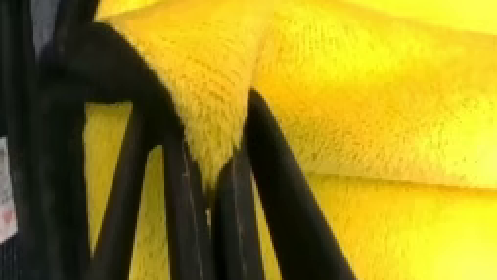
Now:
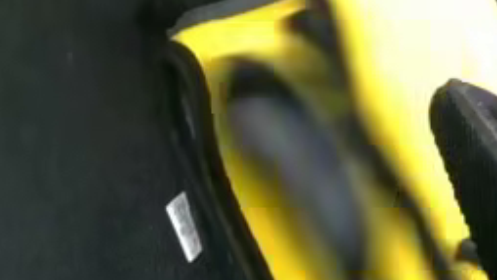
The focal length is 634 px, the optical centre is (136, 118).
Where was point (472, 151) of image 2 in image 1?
on the gripper
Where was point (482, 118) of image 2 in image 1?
on the gripper
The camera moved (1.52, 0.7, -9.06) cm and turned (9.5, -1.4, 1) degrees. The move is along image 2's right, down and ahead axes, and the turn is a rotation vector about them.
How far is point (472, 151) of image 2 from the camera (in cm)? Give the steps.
Match in image 1: it moves with the camera, so can't triangulate
Depth by eye: about 10.4 cm
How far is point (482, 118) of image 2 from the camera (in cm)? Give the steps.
Match in image 1: it moves with the camera, so can't triangulate
Depth by eye: about 10.5 cm
